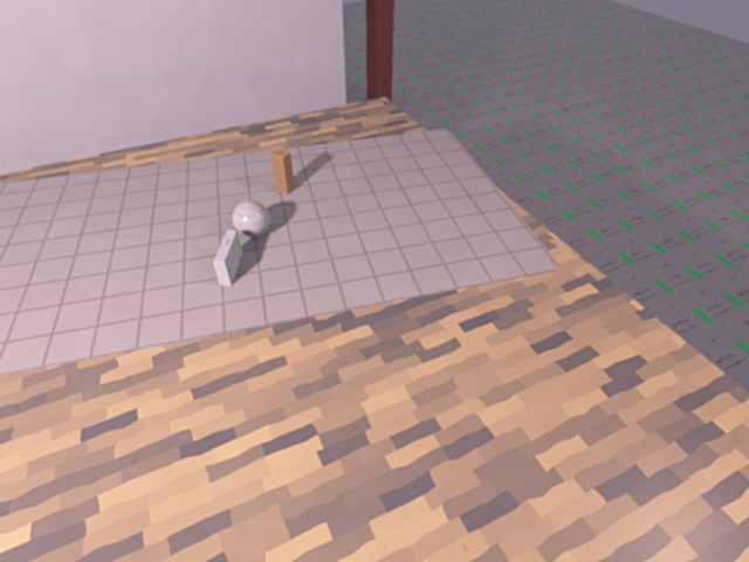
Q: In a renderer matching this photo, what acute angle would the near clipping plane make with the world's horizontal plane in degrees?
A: 47°.
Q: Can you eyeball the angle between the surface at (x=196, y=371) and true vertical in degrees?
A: 90°.
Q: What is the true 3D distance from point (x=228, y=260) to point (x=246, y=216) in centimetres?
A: 7 cm.
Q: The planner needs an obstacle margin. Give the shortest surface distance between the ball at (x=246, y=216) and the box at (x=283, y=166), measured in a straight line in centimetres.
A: 7 cm.
